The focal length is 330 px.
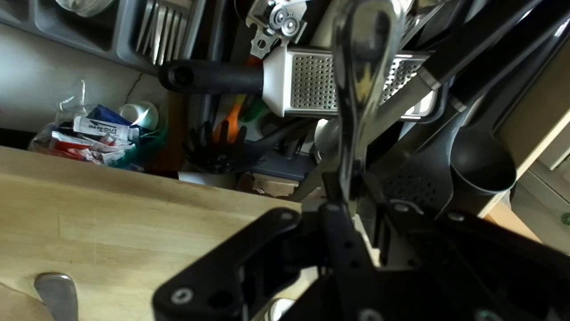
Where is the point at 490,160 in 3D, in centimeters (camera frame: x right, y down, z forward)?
(22.8, -0.2, 36.7)

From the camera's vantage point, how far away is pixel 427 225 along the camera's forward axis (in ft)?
0.374

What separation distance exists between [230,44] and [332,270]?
24.7 cm

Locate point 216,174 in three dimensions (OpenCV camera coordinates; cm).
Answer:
(-7.4, 1.3, 34.3)

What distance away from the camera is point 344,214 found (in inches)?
4.82

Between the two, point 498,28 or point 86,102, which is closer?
point 498,28

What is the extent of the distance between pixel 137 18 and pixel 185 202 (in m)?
0.176

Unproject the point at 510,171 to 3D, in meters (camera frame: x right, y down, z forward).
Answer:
(0.244, 0.011, 0.358)

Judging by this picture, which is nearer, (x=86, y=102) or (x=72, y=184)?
(x=72, y=184)

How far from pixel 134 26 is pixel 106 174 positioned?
14.8cm

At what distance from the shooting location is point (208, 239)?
225 millimetres

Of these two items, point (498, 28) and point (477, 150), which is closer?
point (498, 28)

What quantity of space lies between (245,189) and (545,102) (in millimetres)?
331

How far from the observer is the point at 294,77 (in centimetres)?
30.5

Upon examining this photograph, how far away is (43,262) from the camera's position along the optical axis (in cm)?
21.8

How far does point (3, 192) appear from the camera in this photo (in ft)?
0.600

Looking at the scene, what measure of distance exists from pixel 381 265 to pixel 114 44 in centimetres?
27.3

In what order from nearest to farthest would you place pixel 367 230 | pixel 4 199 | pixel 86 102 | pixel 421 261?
pixel 421 261
pixel 367 230
pixel 4 199
pixel 86 102

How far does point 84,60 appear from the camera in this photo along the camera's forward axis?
1.010 ft

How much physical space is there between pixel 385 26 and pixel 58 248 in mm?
233

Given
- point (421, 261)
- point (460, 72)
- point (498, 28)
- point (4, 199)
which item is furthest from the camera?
point (460, 72)

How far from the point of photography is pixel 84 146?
1.030 ft

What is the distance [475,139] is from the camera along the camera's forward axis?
14.61 inches
